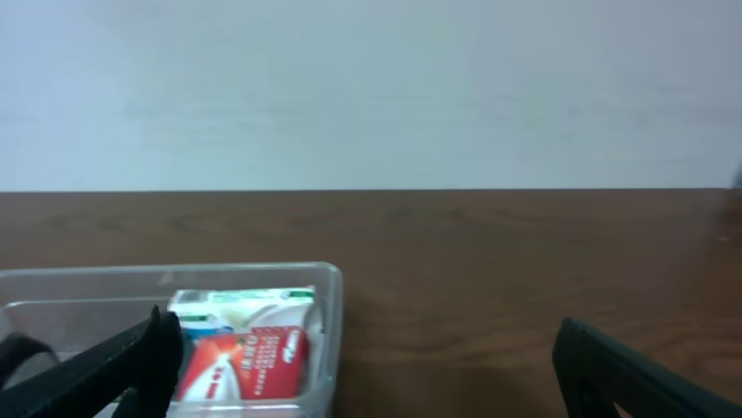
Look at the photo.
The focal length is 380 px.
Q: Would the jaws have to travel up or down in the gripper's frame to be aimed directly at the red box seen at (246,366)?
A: Move the gripper down.
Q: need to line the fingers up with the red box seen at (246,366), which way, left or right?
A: Pretty sure it's left.
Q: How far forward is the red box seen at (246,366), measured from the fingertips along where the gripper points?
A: About 5 inches along the axis.
